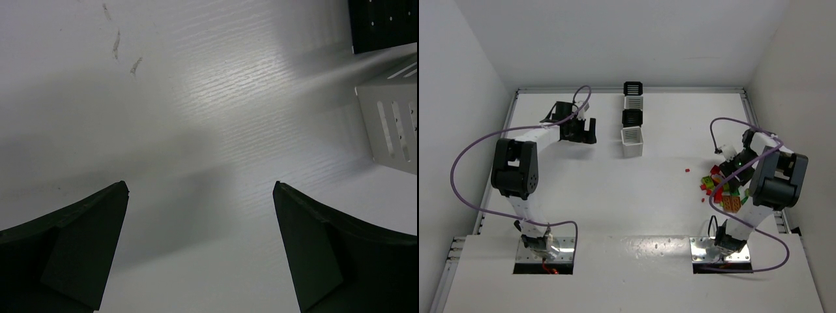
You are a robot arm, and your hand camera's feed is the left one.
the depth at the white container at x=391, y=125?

That's 191 mm.

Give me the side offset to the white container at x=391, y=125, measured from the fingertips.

That's 144 mm right.

